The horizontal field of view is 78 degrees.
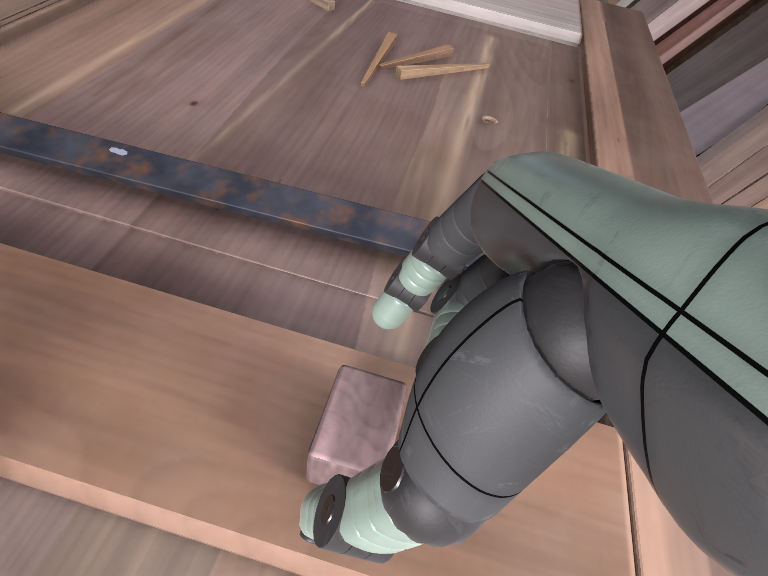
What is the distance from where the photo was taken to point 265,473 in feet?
0.749

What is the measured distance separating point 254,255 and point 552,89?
0.454m

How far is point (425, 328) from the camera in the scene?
1.034 feet

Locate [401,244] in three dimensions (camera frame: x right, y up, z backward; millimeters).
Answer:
(12, 31, -333)

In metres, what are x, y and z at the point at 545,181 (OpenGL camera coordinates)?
(0.039, 0.025, -0.113)

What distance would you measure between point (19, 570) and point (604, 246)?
0.258 m

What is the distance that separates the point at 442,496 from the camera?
0.104 metres

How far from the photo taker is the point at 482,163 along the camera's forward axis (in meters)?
0.450

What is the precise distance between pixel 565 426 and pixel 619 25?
2.841 ft

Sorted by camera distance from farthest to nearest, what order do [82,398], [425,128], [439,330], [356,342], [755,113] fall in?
[755,113]
[425,128]
[356,342]
[82,398]
[439,330]

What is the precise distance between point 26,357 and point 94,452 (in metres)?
0.070

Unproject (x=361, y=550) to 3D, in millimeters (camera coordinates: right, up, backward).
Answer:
(-7, -78, -140)

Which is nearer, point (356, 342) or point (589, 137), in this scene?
point (356, 342)

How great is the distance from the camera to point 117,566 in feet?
0.674

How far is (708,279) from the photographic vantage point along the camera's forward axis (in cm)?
6.8

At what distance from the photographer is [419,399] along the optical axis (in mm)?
106

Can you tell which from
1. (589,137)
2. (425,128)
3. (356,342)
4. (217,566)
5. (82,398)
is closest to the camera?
(217,566)

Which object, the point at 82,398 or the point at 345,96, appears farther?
the point at 345,96

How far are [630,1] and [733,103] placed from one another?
588mm

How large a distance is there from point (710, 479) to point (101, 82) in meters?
0.535

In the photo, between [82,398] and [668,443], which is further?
[82,398]

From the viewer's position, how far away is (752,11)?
4.540 feet

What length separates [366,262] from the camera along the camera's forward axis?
13.48 inches
